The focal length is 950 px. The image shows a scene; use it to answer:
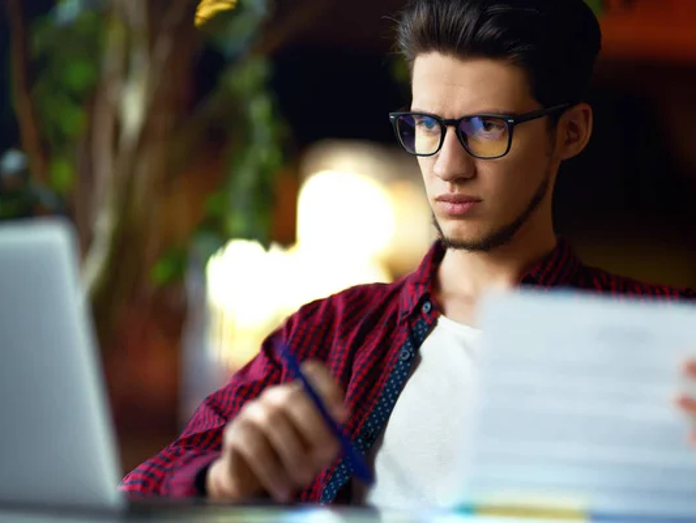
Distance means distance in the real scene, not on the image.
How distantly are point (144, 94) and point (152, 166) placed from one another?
186mm

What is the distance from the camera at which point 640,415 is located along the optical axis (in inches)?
28.8

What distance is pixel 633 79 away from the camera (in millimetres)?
4786

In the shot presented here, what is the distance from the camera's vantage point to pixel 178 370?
17.6ft

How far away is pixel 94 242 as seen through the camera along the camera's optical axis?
96.9 inches

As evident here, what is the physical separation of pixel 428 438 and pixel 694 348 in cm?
59

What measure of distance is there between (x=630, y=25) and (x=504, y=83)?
1.64 meters

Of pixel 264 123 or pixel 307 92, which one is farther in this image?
pixel 307 92

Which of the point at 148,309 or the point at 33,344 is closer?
the point at 33,344

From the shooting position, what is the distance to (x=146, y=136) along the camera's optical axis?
8.10 feet

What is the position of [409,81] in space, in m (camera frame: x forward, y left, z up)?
(1.47, -0.09, 0.28)

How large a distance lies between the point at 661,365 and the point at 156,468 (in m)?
0.68

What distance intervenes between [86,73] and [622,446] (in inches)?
91.1

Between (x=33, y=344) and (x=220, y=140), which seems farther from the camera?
(x=220, y=140)

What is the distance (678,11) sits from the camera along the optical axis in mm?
2546

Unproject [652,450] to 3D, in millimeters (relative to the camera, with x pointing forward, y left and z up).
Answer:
(751, -241, -150)

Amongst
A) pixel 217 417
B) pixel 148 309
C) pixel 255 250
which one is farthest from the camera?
pixel 255 250

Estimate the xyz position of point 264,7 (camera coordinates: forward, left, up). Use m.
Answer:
(2.39, 0.21, 0.64)

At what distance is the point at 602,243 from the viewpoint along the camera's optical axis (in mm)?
5014

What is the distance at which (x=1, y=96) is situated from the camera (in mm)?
2633

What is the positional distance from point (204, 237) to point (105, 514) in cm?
179

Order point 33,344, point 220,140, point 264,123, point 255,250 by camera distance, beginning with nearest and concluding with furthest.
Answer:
1. point 33,344
2. point 264,123
3. point 255,250
4. point 220,140

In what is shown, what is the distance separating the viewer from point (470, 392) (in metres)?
1.26
